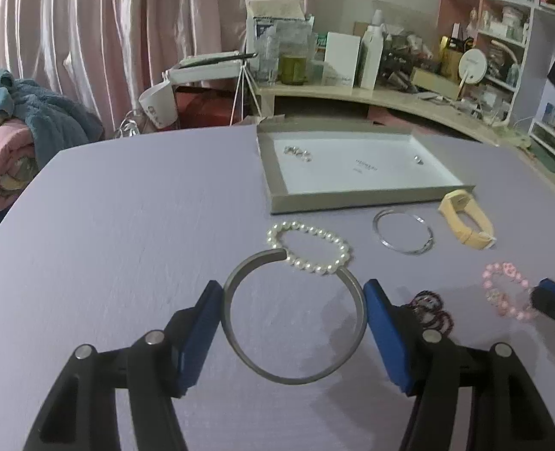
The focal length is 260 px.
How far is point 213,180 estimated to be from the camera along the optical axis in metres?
0.333

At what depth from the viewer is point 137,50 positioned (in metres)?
0.749

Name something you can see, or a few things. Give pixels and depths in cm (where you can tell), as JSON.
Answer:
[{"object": "grey cuff", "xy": [295, 322], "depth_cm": 19.6}, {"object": "pearl bracelet", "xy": [310, 251]}, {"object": "tray", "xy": [278, 180], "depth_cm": 32.9}]

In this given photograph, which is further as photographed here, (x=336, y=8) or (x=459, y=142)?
(x=336, y=8)

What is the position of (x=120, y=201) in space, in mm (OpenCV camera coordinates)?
(-207, -31, 301)

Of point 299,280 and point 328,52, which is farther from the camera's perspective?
point 328,52

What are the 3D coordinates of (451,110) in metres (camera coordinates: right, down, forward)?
(0.645, -0.431, 0.759)

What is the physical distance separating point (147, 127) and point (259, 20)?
538 millimetres

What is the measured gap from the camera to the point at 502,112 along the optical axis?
0.696 metres

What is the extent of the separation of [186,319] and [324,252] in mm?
182

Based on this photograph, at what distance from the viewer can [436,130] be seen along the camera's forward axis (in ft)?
2.340

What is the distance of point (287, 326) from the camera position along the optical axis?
0.194 meters

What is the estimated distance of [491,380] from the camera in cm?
4.6

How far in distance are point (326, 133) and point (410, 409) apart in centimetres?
40.6

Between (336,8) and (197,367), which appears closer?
(197,367)

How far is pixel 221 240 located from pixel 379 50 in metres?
0.845

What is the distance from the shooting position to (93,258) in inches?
9.16

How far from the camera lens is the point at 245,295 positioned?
214 millimetres
